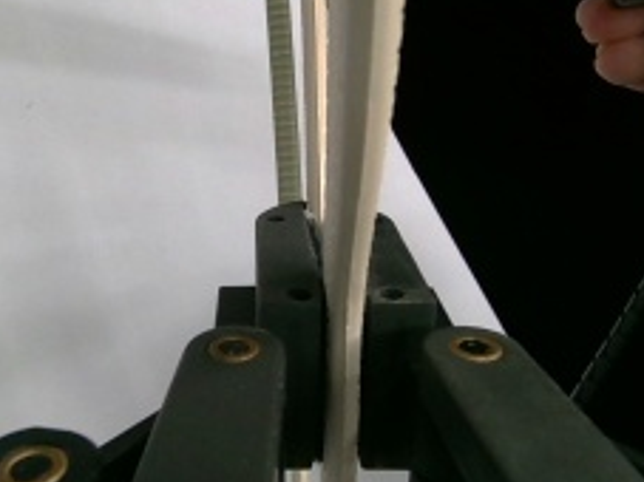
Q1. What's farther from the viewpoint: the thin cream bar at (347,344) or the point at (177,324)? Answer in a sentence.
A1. It's the point at (177,324).

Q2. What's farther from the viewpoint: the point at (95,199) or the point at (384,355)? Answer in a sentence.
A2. It's the point at (95,199).

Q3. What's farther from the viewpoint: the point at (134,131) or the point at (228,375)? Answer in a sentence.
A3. It's the point at (134,131).

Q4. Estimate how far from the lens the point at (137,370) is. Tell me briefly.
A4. Roughly 0.186 m from the viewpoint.

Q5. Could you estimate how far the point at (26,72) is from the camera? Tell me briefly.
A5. 0.204 m or so.

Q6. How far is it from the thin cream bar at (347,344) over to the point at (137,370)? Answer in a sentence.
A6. It's about 0.123 m.

